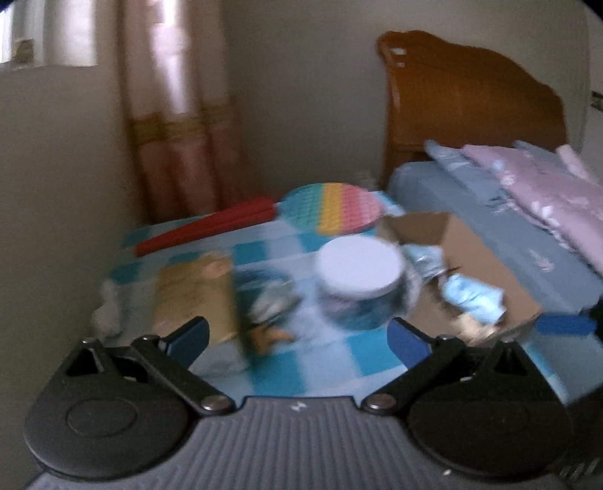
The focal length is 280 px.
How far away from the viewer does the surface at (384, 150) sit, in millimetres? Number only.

1202

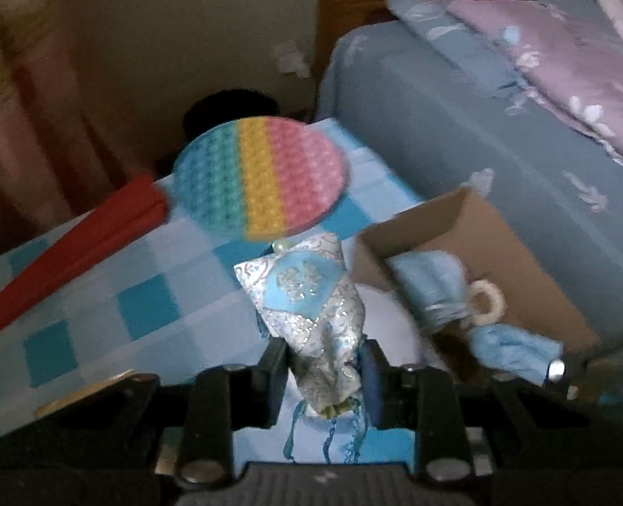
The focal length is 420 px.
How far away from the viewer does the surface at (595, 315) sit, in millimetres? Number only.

641

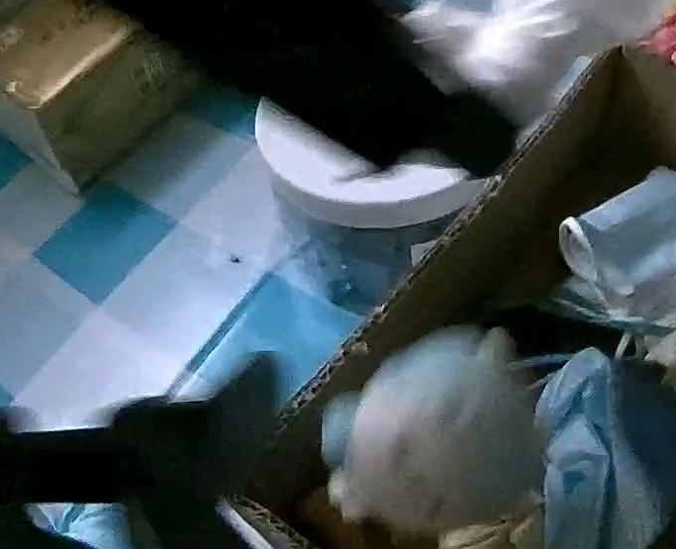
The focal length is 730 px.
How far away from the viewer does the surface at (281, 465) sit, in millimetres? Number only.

216

